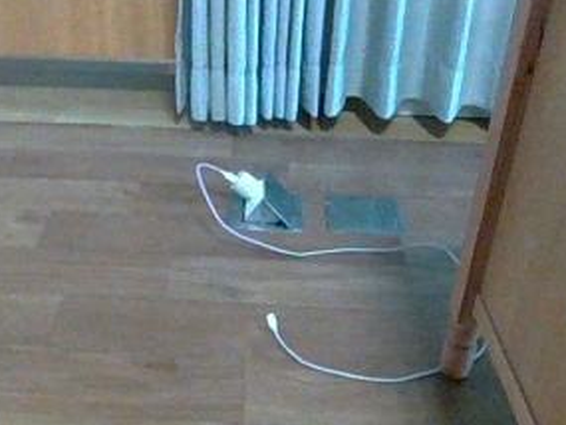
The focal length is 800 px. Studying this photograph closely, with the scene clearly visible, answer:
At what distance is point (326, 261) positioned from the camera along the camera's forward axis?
1.199m

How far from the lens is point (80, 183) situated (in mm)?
1354

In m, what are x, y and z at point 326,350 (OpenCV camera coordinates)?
(0.055, 0.177, 1.009)

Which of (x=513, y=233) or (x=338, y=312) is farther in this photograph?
(x=338, y=312)

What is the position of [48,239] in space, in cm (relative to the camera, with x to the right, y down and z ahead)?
(-35.7, 4.1, 119.0)

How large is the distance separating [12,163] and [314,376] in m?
0.742

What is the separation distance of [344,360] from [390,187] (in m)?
0.513

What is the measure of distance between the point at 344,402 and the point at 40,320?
0.409 meters

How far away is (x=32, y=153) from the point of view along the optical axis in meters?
1.442

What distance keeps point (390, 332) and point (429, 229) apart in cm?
30.4

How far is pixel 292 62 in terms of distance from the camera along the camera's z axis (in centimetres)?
156.1

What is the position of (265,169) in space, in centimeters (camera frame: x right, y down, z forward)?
(-3.4, -7.6, 145.6)

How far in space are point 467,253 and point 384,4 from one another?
79.0cm

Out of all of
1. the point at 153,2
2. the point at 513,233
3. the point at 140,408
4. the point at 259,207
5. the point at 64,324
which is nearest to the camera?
the point at 513,233

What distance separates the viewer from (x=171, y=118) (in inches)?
64.47

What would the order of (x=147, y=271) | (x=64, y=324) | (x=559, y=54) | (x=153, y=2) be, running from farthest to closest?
1. (x=153, y=2)
2. (x=147, y=271)
3. (x=64, y=324)
4. (x=559, y=54)

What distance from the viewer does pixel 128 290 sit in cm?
109.0

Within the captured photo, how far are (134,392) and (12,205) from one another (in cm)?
50.0

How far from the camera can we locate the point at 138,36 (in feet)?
5.293

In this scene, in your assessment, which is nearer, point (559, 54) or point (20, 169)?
point (559, 54)

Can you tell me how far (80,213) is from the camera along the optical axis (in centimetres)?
126.5

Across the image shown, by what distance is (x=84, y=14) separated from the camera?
159.1 cm

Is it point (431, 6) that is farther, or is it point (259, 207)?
point (431, 6)
